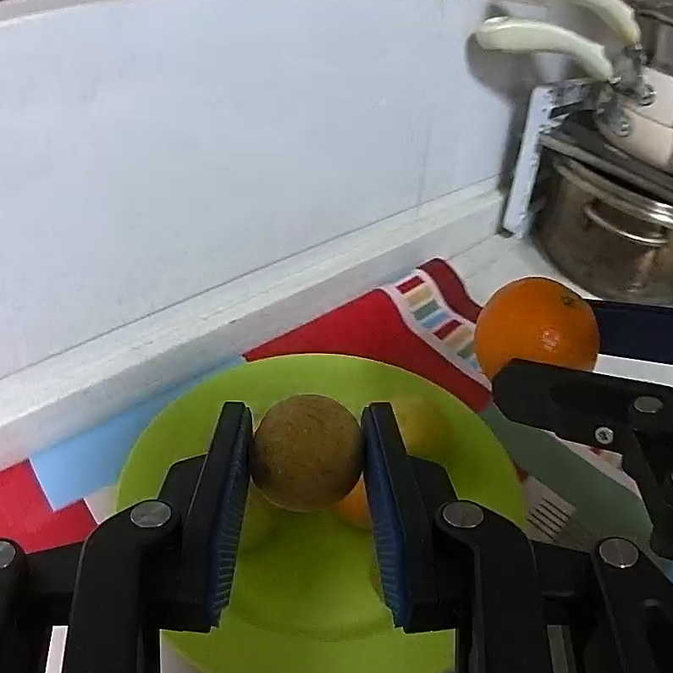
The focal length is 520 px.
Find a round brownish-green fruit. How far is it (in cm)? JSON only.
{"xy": [306, 451], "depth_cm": 10.6}
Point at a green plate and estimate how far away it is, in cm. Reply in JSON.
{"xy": [295, 657], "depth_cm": 19.2}
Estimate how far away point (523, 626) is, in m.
0.054
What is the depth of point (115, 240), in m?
0.272
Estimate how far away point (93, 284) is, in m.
0.275
